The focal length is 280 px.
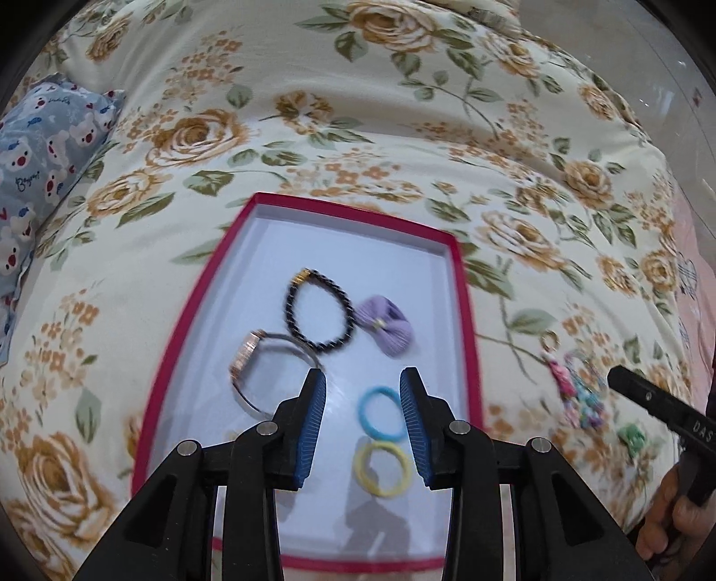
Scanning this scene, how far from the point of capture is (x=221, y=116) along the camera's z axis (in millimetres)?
333

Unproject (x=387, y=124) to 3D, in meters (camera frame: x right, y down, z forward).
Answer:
(0.045, -0.325, 0.414)

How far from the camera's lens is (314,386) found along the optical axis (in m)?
0.103

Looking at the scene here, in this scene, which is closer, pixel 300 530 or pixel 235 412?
pixel 300 530

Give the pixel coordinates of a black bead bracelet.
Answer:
(318, 309)

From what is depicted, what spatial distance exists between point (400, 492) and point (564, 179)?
69.2 cm

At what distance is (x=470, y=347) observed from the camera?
199 millimetres

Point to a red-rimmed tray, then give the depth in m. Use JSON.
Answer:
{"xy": [425, 272], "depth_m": 0.264}

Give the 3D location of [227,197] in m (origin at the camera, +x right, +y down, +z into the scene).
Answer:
(-0.169, -0.135, 0.295)

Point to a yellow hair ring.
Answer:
[381, 468]

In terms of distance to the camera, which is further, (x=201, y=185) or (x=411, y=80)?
(x=411, y=80)

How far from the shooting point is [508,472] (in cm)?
6.1

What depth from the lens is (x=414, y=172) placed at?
14.88 inches

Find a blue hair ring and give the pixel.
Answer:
[380, 411]

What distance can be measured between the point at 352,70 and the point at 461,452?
1.700 ft

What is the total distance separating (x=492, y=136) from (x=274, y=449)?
59.4 centimetres

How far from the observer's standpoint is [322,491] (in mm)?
142

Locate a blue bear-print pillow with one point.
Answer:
(40, 156)

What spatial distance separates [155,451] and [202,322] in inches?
4.05

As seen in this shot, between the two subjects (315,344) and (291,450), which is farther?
(315,344)

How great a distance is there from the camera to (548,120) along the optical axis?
402 mm

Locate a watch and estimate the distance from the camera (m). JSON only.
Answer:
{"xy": [264, 370], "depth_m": 0.180}

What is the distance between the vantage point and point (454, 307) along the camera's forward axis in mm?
238
